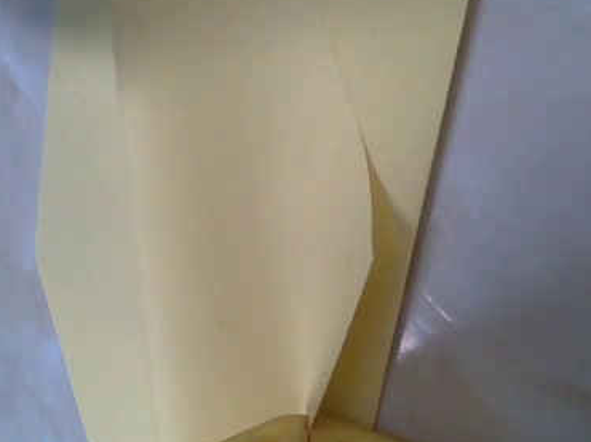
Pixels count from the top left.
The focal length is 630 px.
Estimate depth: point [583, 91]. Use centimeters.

Roughly 6.4 cm.

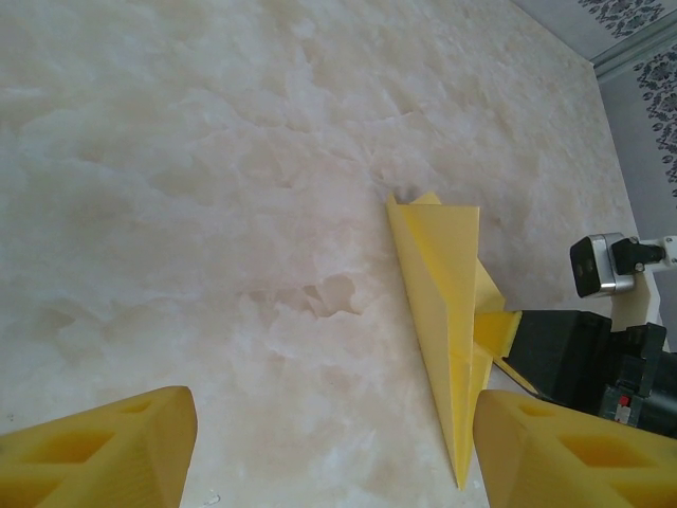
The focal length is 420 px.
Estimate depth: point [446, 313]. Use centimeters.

Roughly 27.5 cm.

